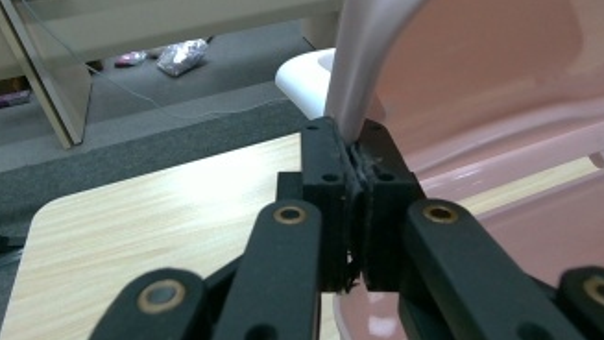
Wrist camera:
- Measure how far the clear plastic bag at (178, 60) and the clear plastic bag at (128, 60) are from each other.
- approximately 0.318 m
